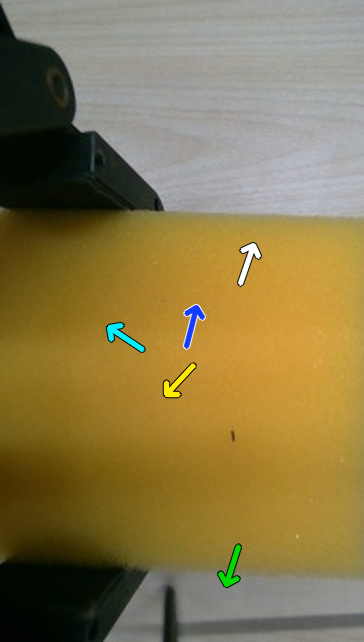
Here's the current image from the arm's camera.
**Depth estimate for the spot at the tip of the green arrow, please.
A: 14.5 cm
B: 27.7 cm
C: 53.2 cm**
A

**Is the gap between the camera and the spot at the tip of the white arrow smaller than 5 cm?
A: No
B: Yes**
A

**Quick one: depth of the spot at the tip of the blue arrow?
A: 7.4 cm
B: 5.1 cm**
A

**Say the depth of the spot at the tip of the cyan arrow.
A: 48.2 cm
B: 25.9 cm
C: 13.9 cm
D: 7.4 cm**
D

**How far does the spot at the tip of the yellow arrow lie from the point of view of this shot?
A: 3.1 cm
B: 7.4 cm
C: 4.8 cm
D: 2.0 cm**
B

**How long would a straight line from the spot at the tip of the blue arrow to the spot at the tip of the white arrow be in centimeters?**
1.6 cm.

